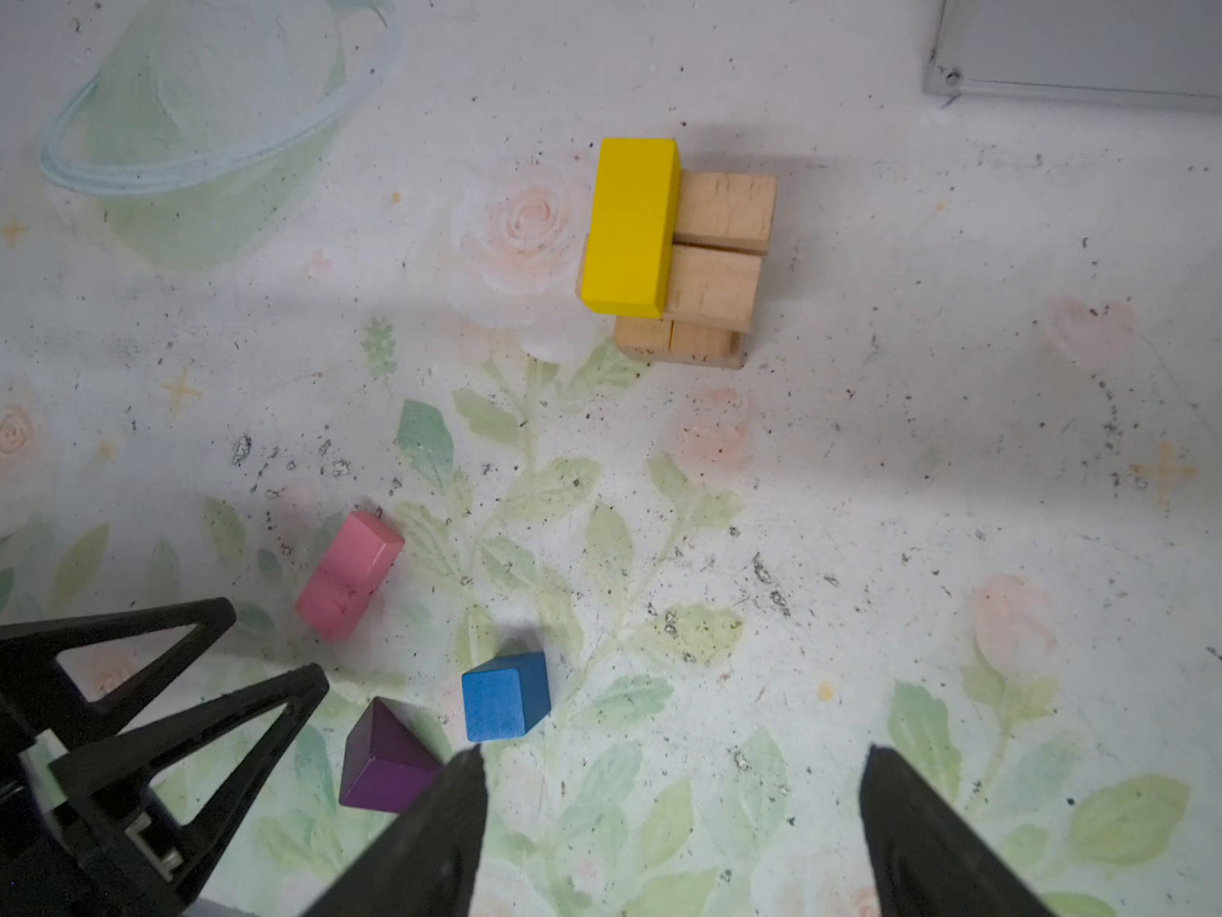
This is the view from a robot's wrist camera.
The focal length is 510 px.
**Can you tell me which is farther away, the yellow block at (635, 208) or the pink block at (355, 565)?**
The pink block.

**check: width of the pink block at (355, 565) < 2 centimetres? Write 1 for yes and 0 for no.**
0

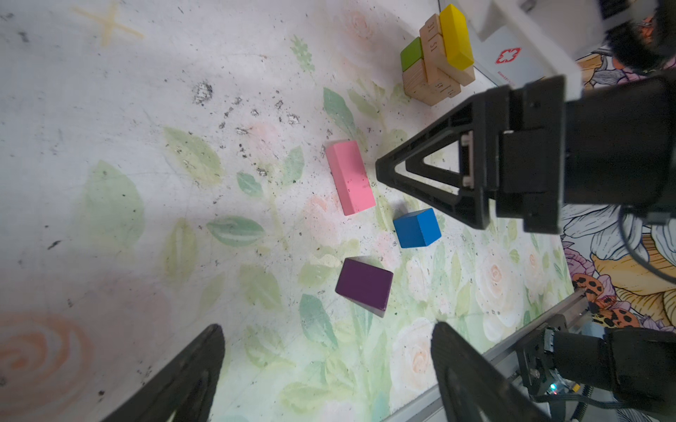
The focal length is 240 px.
**Can you tell me which is farther away, the green block at (412, 53) or the pink block at (355, 194)?**
The green block.

**check: width of the blue block at (416, 226) < 10 centimetres? Write 1 for yes and 0 for no.**
1

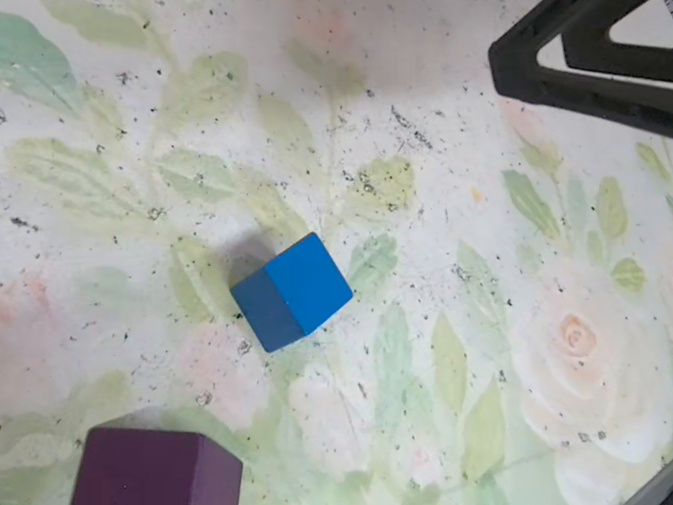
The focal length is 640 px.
**Can you tell me which is farther away, the stray purple block at (154, 482) or the blue block at (293, 292)?**
The blue block.

